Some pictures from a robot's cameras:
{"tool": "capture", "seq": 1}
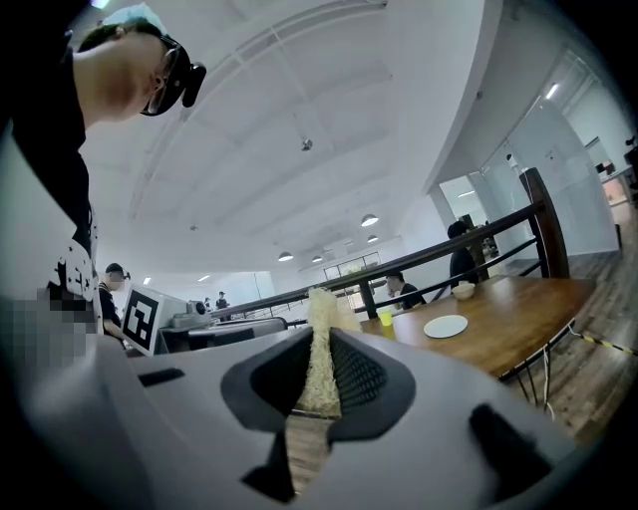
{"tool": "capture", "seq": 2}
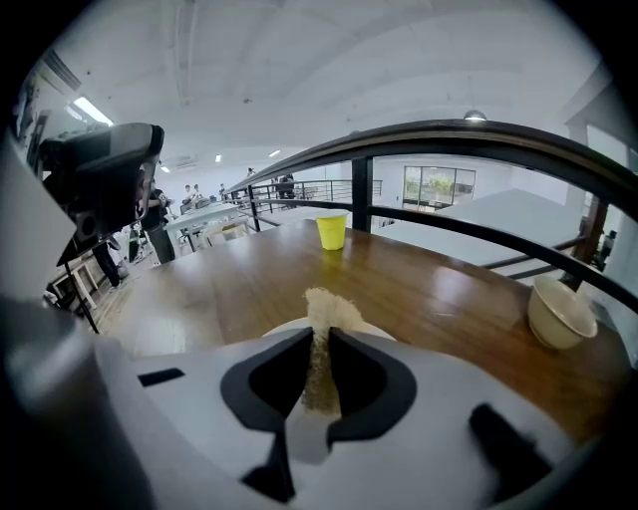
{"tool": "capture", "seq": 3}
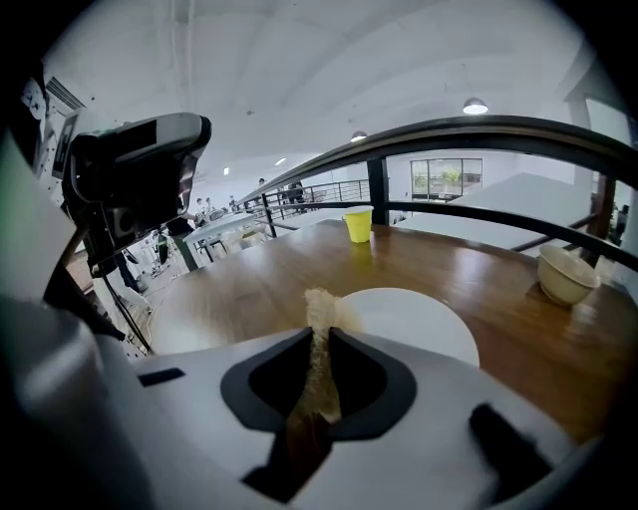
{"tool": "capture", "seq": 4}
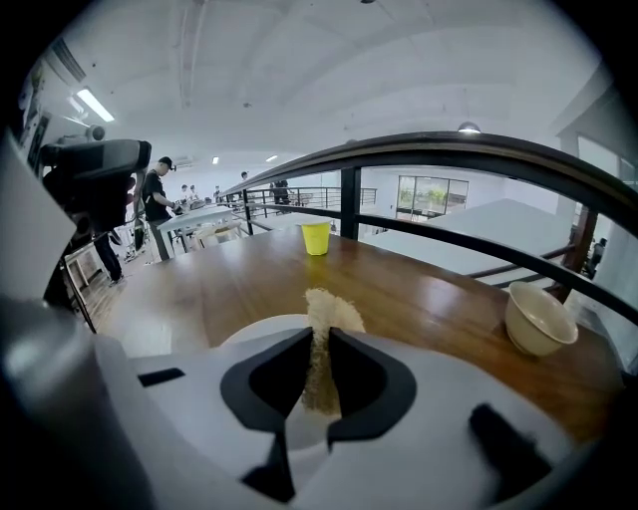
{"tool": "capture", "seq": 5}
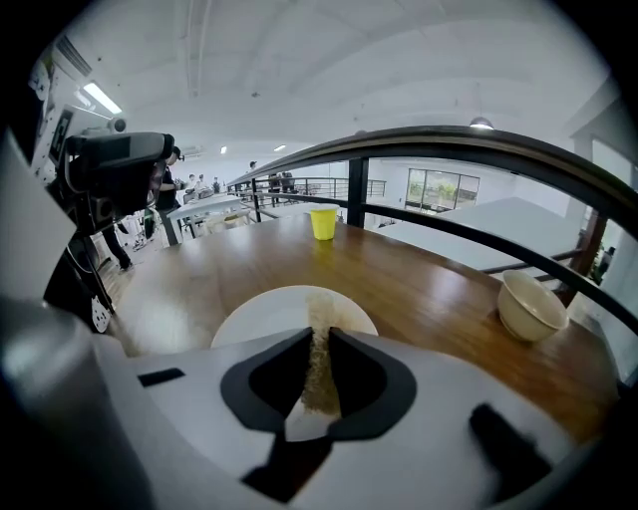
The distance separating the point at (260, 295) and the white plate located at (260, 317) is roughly 0.1 feet.
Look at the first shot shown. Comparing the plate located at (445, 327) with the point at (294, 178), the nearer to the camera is the plate located at (445, 327).
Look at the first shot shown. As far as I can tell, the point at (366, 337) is 0.3 feet from the camera.
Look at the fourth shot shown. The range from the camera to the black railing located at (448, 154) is 0.8 feet.
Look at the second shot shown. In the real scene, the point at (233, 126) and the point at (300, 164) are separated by 14.9 feet, point to point.
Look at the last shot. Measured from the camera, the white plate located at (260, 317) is 0.5 feet away.
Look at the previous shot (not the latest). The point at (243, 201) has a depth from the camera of 4.9 feet.
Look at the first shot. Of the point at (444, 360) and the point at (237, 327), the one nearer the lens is the point at (444, 360).
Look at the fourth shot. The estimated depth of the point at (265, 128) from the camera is 11.2 feet.
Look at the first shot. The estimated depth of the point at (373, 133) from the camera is 8.9 feet.
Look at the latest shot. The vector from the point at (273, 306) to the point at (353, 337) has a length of 0.4 feet.
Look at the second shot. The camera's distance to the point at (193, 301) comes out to 0.6 feet.
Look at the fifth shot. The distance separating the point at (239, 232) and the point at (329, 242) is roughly 1.0 feet.
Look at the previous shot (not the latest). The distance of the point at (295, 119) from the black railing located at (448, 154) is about 17.1 feet.
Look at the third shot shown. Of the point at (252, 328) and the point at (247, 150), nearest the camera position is the point at (252, 328).
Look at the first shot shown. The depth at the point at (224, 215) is 13.0 feet.
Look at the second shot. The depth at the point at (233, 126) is 9.8 feet.
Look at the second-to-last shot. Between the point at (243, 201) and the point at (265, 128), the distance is 12.2 feet.
